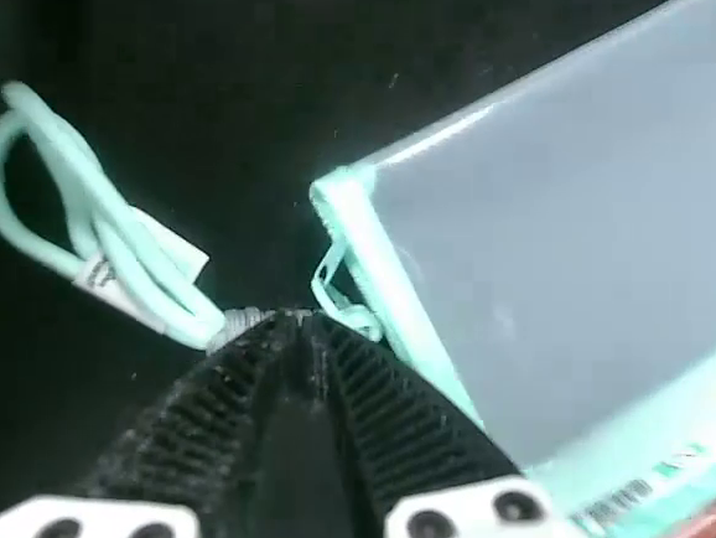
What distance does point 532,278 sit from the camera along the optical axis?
0.17 meters

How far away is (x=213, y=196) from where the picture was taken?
17.6cm

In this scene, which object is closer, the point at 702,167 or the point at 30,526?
the point at 30,526

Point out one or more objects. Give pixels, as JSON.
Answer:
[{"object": "cord", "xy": [94, 237]}]

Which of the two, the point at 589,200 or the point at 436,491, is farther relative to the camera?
the point at 589,200

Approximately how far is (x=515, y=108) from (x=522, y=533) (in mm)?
157

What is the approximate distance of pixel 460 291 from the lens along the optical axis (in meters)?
0.17

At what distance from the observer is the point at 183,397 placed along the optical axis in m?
0.09

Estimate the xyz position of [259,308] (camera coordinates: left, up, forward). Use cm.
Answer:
(3.1, -1.2, 17.8)

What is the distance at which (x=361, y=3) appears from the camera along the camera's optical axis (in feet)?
0.58

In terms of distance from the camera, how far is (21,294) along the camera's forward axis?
17.1 cm

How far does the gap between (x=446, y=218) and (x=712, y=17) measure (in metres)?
0.12

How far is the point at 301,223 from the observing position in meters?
0.18

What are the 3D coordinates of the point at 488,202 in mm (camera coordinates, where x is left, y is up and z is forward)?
(-40, 20, 169)

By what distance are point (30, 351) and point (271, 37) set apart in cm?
12.2

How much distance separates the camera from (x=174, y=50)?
174 mm

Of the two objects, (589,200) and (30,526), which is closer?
(30,526)
